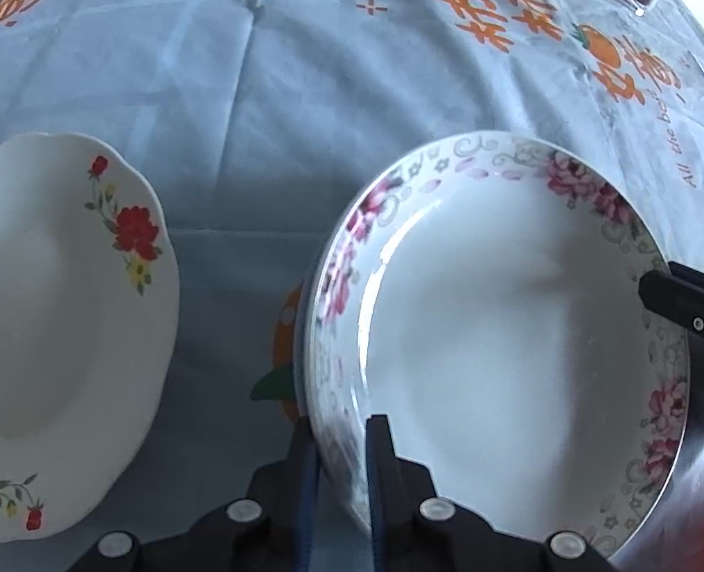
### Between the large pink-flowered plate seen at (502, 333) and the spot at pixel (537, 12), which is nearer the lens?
the large pink-flowered plate seen at (502, 333)

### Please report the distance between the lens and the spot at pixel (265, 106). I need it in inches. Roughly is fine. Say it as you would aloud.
eight inches

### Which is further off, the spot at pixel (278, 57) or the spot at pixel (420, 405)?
the spot at pixel (278, 57)

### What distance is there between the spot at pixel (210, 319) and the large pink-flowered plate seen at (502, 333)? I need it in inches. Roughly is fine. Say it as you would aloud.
five inches

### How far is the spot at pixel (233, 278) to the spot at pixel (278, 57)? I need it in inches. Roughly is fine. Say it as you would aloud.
five inches

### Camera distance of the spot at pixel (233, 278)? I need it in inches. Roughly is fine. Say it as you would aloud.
seven inches

